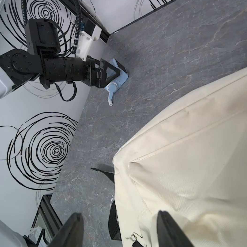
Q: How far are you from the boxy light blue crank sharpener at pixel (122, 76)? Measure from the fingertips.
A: 17.5 inches.
